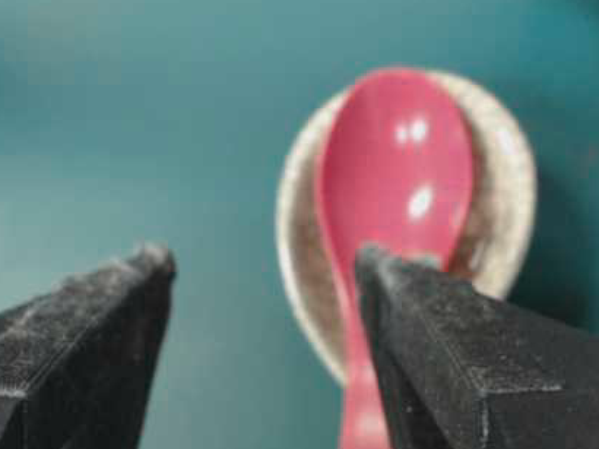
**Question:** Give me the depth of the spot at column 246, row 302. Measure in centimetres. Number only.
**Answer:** 25.8

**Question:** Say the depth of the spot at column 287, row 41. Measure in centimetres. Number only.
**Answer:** 30.2

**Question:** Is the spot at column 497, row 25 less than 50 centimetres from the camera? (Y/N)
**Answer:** Y.

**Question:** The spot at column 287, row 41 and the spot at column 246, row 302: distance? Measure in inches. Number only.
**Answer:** 3.6

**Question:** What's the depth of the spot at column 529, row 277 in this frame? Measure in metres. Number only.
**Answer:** 0.247

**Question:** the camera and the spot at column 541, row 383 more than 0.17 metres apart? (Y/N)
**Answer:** N.

